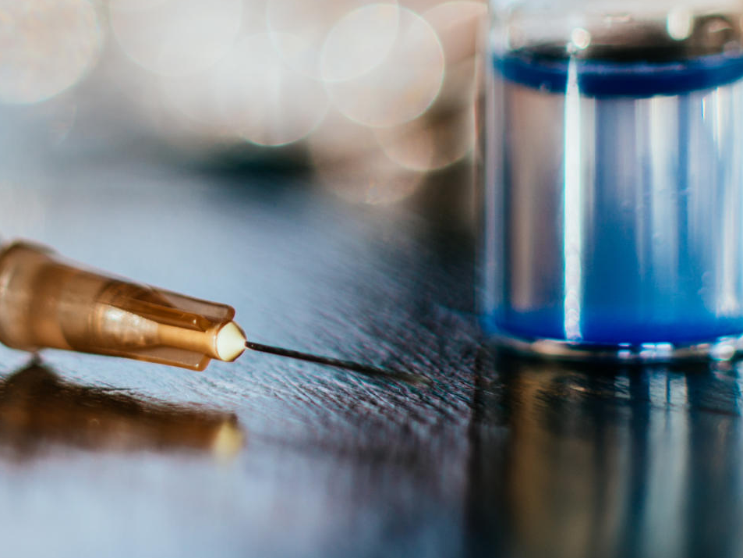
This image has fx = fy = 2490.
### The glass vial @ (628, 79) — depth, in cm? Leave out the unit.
14.8

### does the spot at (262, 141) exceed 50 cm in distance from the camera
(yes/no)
no

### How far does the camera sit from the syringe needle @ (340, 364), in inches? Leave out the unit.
5.8

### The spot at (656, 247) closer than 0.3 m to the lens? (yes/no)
yes

